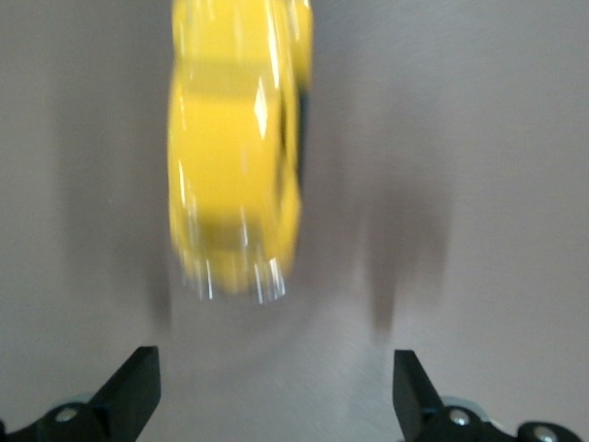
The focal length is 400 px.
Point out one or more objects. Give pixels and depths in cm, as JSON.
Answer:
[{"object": "car", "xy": [240, 134], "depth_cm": 11.2}]

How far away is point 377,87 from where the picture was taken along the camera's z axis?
0.490 ft

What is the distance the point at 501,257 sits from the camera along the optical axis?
6.20 inches

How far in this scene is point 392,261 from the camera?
0.161 metres

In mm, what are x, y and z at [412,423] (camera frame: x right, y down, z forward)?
(36, 62, 121)

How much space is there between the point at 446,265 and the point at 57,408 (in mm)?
139

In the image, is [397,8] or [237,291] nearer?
[397,8]

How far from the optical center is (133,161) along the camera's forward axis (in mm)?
160

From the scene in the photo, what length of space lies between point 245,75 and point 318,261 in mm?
80

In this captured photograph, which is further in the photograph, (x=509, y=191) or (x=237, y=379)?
(x=237, y=379)

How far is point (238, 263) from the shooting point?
0.126 m

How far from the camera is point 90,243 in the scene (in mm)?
168

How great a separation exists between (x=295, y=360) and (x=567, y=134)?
141 mm

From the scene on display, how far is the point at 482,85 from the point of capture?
14.6cm

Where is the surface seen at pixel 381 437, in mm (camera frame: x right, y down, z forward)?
(38, 95, 175)

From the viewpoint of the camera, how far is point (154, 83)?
15.4cm

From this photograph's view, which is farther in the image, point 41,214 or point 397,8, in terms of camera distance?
point 41,214

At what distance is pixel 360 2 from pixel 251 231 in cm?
9.5
